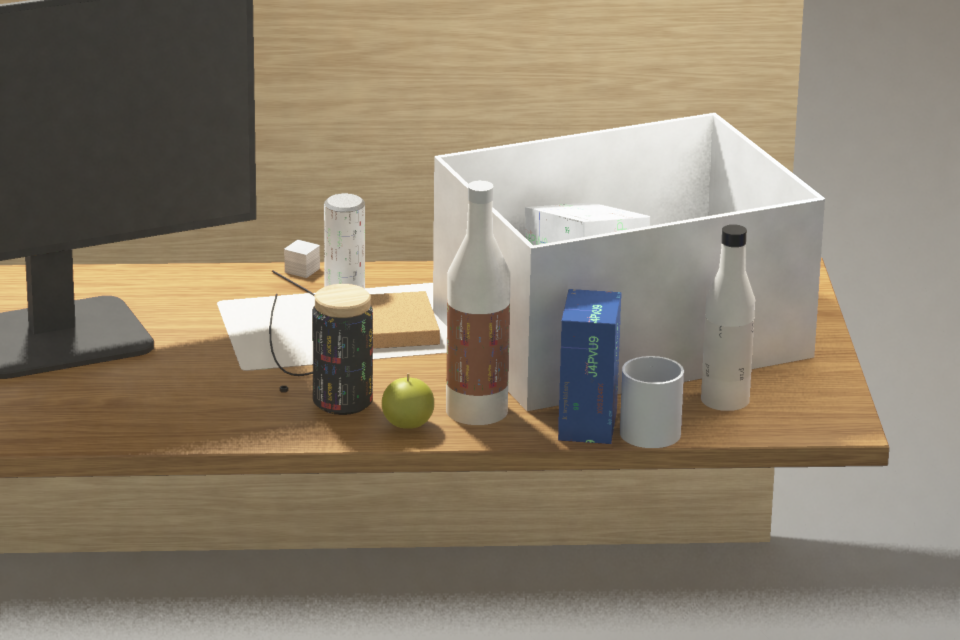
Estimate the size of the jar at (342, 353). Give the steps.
Physical size ≈ 15.9 cm
Endpoints: (342, 284), (342, 414)
Apparent size = 414 - 284 = 130 px
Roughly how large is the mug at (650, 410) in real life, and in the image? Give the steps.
Physical size ≈ 11.4 cm
Endpoints: (649, 447), (653, 356)
Apparent size = √((653 - 649)² + (447 - 356)²) = 91 px
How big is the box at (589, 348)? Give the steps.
Physical size ≈ 18.3 cm
Endpoints: (586, 441), (592, 290)
Apparent size = √((592 - 586)² + (441 - 290)²) = 151 px
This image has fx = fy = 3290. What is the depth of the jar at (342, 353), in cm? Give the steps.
Distance = focal length × physical size / apparent size = 3290 × 15.9 / 130 = 402.4 cm
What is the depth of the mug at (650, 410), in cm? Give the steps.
Distance = focal length × physical size / apparent size = 3290 × 11.4 / 91 = 412.2 cm
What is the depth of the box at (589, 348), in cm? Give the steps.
Distance = focal length × physical size / apparent size = 3290 × 18.3 / 151 = 398.7 cm
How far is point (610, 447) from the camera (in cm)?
395.6
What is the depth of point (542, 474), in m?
4.974
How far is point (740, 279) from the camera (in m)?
3.985
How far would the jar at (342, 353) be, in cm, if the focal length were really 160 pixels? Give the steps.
Distance = focal length × physical size / apparent size = 160 × 15.9 / 130 = 19.6 cm
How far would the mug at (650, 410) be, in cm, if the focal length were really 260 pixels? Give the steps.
Distance = focal length × physical size / apparent size = 260 × 11.4 / 91 = 32.6 cm
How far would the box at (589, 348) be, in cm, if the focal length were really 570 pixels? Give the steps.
Distance = focal length × physical size / apparent size = 570 × 18.3 / 151 = 69.1 cm
